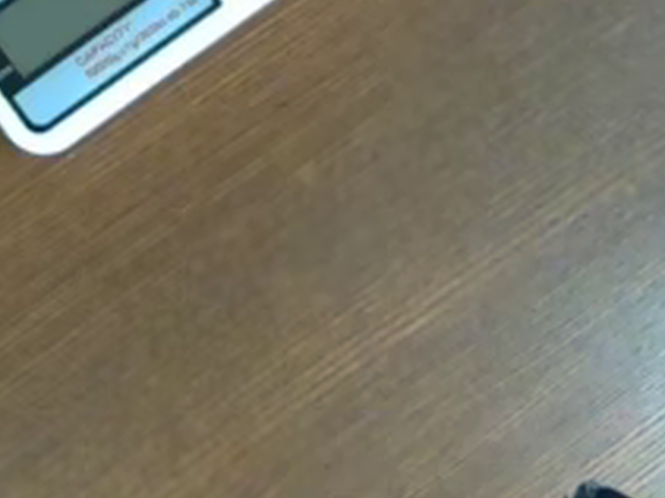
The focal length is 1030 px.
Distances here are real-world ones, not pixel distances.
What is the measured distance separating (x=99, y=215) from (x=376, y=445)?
0.11 meters

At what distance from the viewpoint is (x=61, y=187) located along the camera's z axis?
0.30 m

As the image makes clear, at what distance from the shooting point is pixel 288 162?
0.32 m

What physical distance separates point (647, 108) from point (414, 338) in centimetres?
10.1

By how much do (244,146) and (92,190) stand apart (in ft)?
0.16

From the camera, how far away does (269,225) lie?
1.043 feet

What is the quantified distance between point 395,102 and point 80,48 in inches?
3.89

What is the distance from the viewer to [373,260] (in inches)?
12.77

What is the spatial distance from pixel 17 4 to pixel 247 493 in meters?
0.16

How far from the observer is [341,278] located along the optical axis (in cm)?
32.2

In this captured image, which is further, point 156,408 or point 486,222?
point 486,222

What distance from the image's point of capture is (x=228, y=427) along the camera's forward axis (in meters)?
0.32

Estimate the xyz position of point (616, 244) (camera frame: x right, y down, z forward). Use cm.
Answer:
(8.3, -0.2, 33.9)

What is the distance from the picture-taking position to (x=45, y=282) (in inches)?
11.96

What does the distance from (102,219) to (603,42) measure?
0.538 feet

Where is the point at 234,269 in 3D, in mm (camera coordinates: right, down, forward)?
(-30, 6, 316)

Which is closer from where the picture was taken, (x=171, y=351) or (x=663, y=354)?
(x=171, y=351)

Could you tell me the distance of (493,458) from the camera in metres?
0.33

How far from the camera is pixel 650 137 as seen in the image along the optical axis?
34.2cm

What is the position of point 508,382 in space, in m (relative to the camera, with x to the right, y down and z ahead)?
(0.050, 0.040, 0.332)

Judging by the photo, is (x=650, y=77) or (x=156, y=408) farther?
(x=650, y=77)
